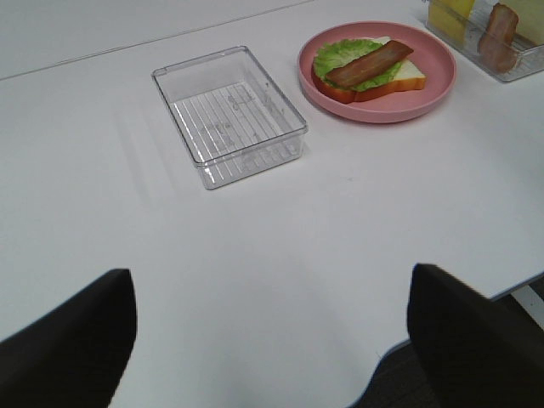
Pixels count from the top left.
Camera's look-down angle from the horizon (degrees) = 52
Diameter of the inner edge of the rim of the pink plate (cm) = 19.9
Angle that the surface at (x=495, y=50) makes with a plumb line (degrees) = 13
